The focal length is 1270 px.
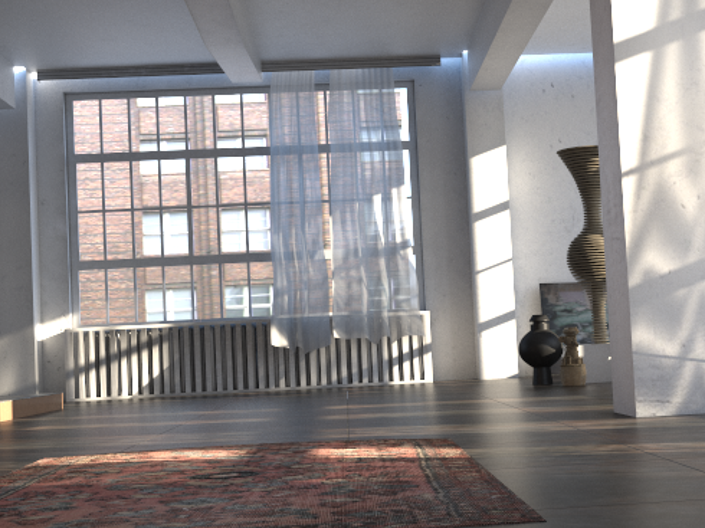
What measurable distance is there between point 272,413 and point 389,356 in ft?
19.6

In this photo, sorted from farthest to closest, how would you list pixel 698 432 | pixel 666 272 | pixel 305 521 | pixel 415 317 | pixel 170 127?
1. pixel 170 127
2. pixel 415 317
3. pixel 666 272
4. pixel 698 432
5. pixel 305 521

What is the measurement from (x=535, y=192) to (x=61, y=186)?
5.81 metres

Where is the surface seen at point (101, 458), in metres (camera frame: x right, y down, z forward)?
(-1.08, 0.84, 5.60)

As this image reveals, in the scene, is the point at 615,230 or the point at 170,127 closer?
the point at 615,230

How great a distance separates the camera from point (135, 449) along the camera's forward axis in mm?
6355

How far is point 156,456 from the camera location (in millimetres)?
5444

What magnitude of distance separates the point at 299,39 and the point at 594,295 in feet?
15.0

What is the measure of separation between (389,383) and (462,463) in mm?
10657

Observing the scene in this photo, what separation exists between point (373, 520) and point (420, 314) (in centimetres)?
1240

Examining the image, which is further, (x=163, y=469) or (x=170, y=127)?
(x=170, y=127)

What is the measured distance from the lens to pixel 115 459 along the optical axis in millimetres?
5451

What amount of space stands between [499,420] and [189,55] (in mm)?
9094

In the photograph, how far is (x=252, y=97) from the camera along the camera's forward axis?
15773mm

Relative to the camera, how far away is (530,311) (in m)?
15.6

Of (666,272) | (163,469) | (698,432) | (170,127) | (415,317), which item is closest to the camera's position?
(163,469)

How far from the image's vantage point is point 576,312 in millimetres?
15443

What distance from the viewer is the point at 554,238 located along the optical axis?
15.7 m

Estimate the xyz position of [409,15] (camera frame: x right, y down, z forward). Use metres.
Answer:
(0.61, -2.66, 13.60)

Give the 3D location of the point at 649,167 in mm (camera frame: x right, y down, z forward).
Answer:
(1598, -519, 6772)

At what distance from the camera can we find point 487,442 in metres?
5.56

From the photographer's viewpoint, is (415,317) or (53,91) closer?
(415,317)

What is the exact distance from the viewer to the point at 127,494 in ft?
13.5
